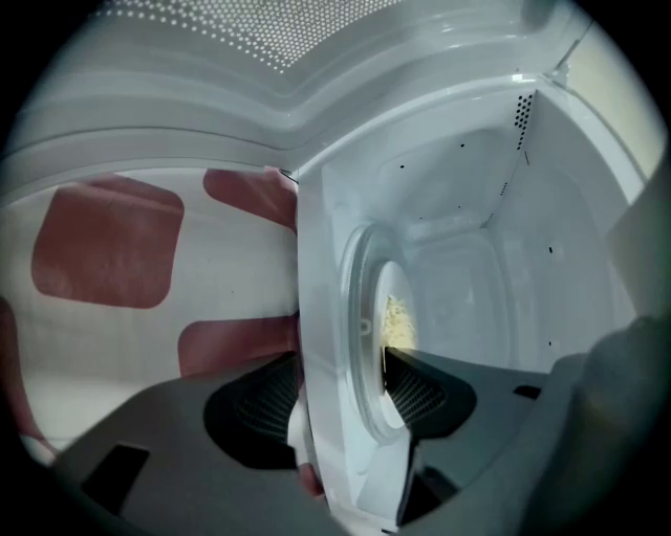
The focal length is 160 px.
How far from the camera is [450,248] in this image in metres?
0.26

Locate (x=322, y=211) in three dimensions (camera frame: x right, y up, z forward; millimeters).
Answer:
(-10, 41, 101)

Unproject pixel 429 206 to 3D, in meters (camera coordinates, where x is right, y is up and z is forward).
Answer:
(0.134, 0.097, 0.204)

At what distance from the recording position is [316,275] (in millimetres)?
97

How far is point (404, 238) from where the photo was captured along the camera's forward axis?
0.27 meters

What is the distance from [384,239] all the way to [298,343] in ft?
0.43

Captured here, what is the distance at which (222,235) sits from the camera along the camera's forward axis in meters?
0.09

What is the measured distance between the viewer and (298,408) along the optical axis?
0.334ft

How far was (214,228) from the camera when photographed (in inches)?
3.26

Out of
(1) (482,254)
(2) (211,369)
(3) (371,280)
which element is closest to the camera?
(2) (211,369)

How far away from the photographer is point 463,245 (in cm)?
24.6

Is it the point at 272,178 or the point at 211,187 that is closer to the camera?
the point at 211,187

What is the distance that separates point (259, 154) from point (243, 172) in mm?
28

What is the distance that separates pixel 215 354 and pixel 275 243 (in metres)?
0.09

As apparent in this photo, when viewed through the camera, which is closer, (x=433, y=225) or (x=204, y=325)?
(x=204, y=325)

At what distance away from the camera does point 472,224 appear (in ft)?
0.72

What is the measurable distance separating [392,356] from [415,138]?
0.15m

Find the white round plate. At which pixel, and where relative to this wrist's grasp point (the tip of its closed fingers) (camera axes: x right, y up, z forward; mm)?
[383, 313], offset (27, 22, 8)
